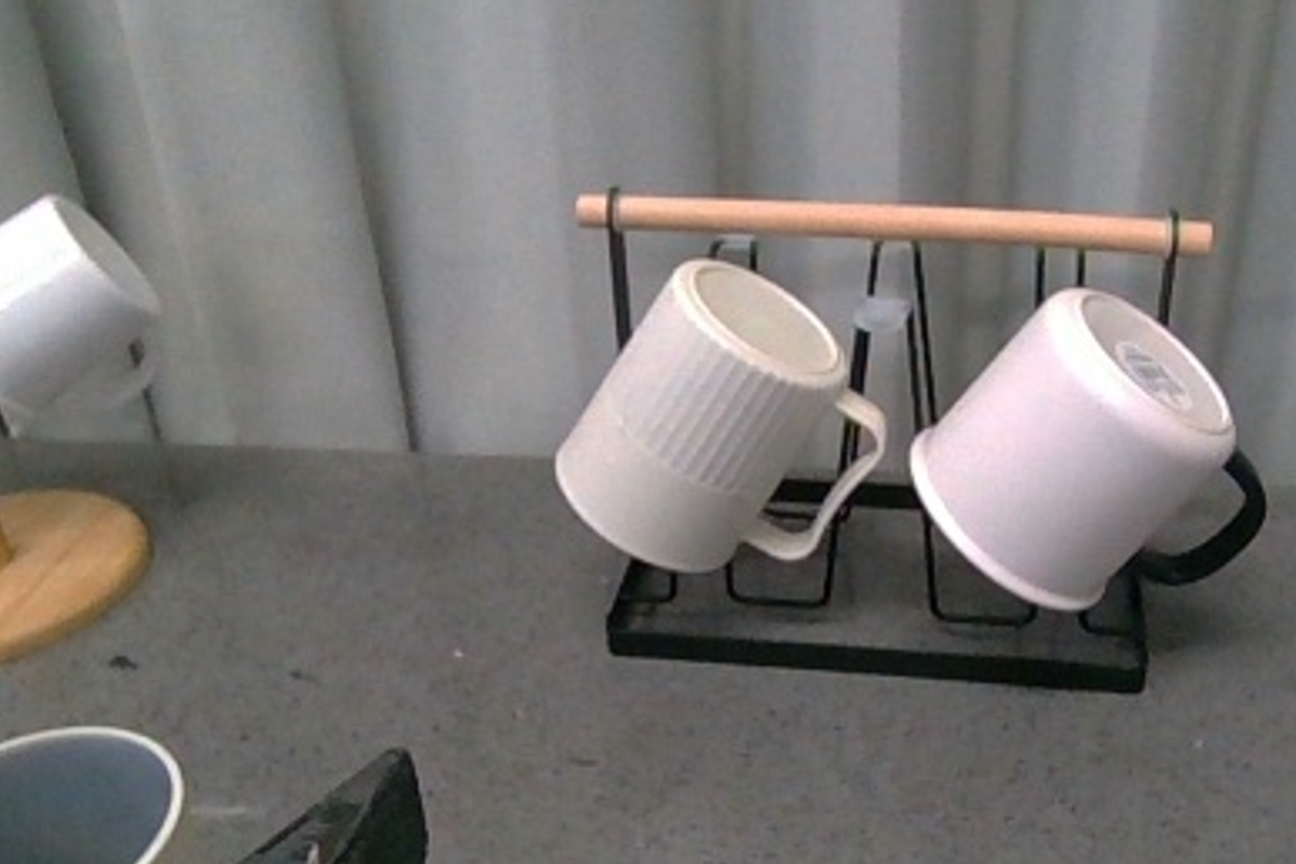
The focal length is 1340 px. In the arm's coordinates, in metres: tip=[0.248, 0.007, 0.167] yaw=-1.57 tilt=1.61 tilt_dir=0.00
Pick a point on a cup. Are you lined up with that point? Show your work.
Cup: at (711, 403)
Spot straight below the gripper: below the image
Error right in the image ≈ -0.057 m
Error up in the image ≈ 0.357 m
Image right, in the arm's axes = (cos(yaw), sin(yaw)) = (cos(-1.57), sin(-1.57)) = (0.001, -1.000)
Image up, in the arm's axes = (-sin(yaw), cos(yaw)) = (1.000, 0.001)
Move = error right × image right + error up × image up = -0.057 × (0.001, -1.000) + 0.357 × (1.000, 0.001) = (0.357, 0.057) m
Goal = tip + move = (0.248, 0.007) + (0.357, 0.057) = (0.605, 0.064) m
Length of the move = √(0.357² + 0.057²) = 0.362 m
Lined up (within 0.02 m)? 0.362 ≥ 0.02, so no
